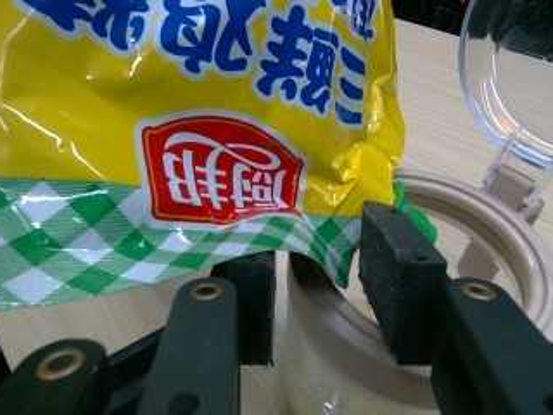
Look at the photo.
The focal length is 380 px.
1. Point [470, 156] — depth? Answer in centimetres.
The z-distance from the camera to point [470, 156] is 30.7 cm.
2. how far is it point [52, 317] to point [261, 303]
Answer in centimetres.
Point [52, 317] and point [261, 303] sit about 17.1 cm from each other.
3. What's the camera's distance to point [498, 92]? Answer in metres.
Point [498, 92] is at a depth of 0.127 m.
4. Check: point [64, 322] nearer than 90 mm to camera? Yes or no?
no
